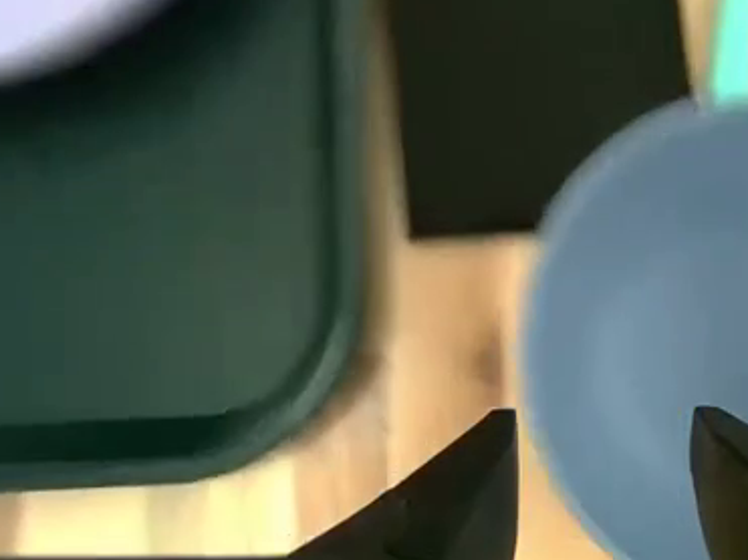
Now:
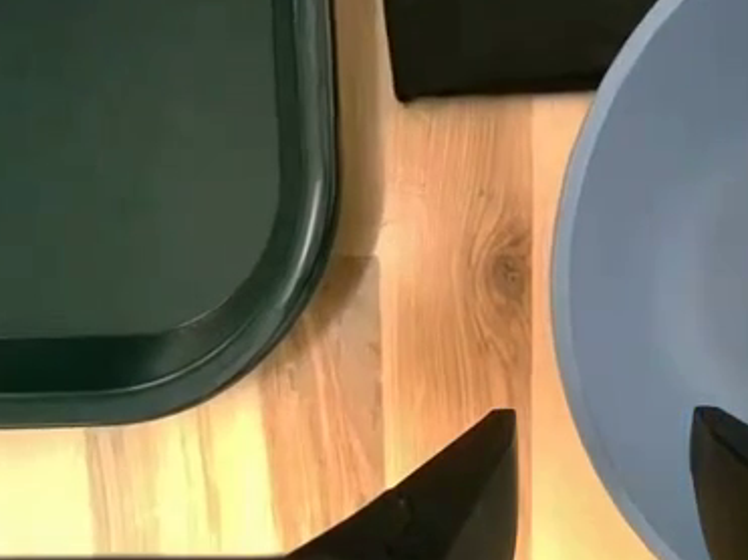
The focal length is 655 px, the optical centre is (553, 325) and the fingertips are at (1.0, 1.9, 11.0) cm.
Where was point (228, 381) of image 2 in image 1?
[279, 444]
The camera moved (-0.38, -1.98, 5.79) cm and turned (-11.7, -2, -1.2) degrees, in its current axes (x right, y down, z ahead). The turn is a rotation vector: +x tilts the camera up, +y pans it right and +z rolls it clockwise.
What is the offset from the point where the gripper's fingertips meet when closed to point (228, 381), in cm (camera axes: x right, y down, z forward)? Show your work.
Same point in image 1: (279, 444)
Lens distortion: small
Corrected for the turn = (279, 444) rotated by (11.7, 2, 1.2) degrees = (308, 303)
Shift in x = 308 − 228 = 80 px
Pixels from centre = 308 − 553 = -245 px
Depth = (focal length × move right − pixels from centre × move ahead) ÷ shift = (655 × (-0.38) − (-245) × 5.79) ÷ 80 = (-248.9 − (-1418.55)) ÷ 80 = 1169.65 ÷ 80 = 14.6 cm
Right of the camera = (x − centre x) × depth ÷ focal length = (228 − 553) × 14.6 ÷ 655 = -7.2 cm
Down from the camera = (y − centre y) × depth ÷ focal length = (381 − 325) × 14.6 ÷ 655 = 1.2 cm
From the fingertips = (right, down, depth) − fingertips = (-7.2, 1.2, 14.6) − (1.0, 1.9, 11.0) = (-8.2, -0.7, 3.6) cm
If I closed now, would that point be between the fingertips? no
